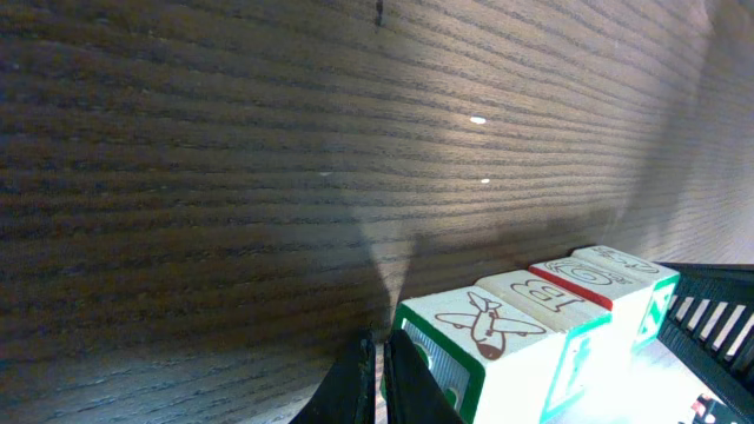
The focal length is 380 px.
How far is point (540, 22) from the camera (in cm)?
10.0
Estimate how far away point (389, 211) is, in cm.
8.8
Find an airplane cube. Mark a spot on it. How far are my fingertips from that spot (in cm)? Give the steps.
Where the fingertips would meet: pixel (376, 348), depth ~ 9.5 cm
Airplane cube: pixel (488, 349), depth ~ 8.3 cm
Forward = object depth - fingertip depth = 8.3 - 9.5 = -1.2 cm
Right of the fingertips ~ 2.4 cm
Down from the fingertips ~ -0.4 cm
Total distance = sqrt(forward**2 + right**2 + down**2) = sqrt((-1.2)**2 + 2.4**2 + (-0.4)**2) = 2.7 cm
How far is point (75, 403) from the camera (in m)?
0.06
